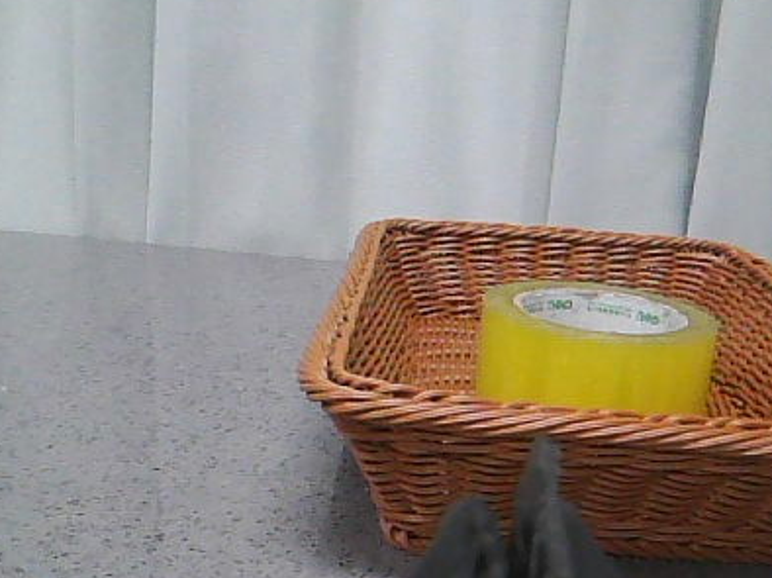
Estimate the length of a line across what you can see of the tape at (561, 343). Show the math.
Real size: about 10.4 cm
Opposite edges: (481, 336), (714, 356)
Size in the image = sqrt((714 - 481)^2 + (356 - 336)^2) = 234 px
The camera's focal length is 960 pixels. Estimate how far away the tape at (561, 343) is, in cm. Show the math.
Depth = focal length * real size / size in the image = 960 * 10.4 / 234 = 42.7 cm
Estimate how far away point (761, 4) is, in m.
0.730
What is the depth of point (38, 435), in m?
0.413
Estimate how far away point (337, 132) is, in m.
0.761
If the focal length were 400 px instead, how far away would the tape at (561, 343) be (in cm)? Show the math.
Depth = focal length * real size / size in the image = 400 * 10.4 / 234 = 17.8 cm
